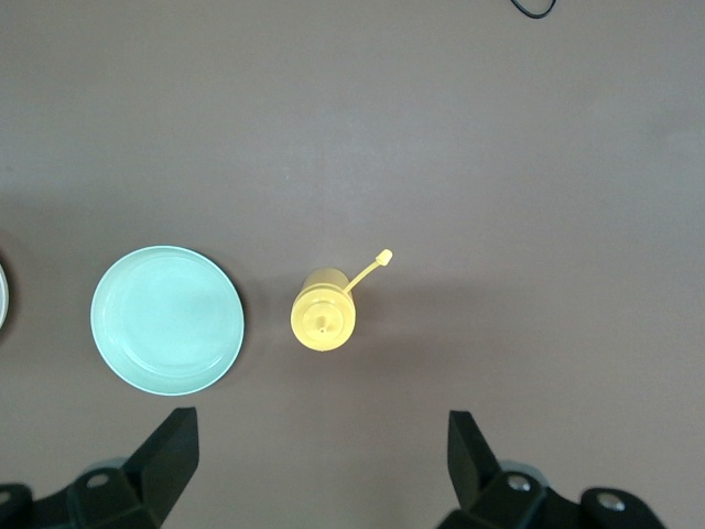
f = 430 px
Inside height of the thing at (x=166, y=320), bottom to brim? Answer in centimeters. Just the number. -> 1.8
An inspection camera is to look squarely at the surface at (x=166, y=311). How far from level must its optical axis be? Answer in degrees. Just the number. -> 89
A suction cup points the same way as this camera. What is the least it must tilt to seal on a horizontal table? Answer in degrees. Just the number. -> 6
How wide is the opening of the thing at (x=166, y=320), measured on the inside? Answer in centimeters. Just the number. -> 18.3
